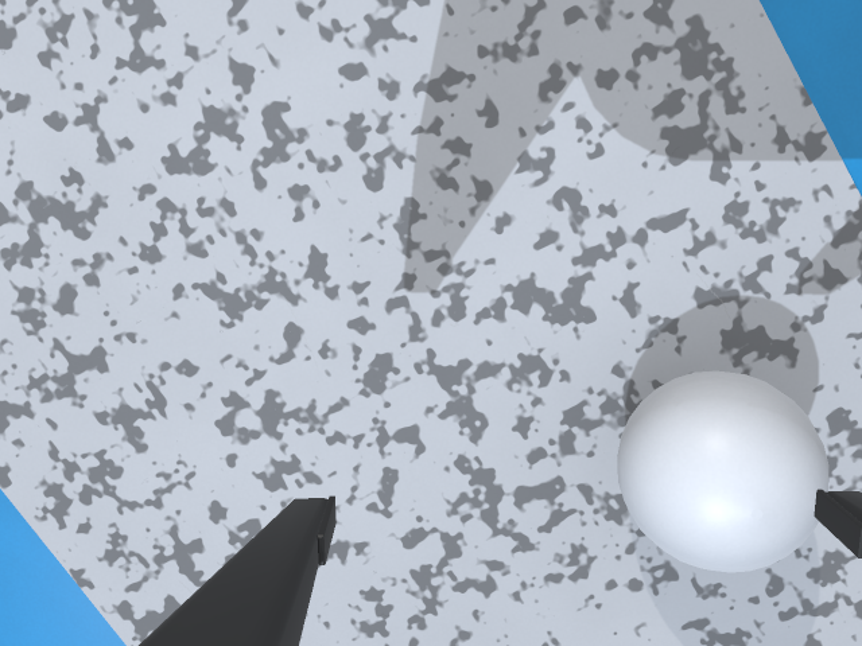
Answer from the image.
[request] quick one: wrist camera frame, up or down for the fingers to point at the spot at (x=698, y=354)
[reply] up
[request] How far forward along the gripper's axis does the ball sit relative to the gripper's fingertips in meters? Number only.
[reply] 0.016
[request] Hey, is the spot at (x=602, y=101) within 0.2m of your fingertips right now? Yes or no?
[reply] Yes.
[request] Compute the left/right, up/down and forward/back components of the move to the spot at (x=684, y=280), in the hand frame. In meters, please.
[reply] 0.035 right / 0.030 up / 0.056 forward
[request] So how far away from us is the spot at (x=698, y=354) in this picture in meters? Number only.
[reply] 0.181
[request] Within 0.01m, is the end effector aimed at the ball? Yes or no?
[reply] No.
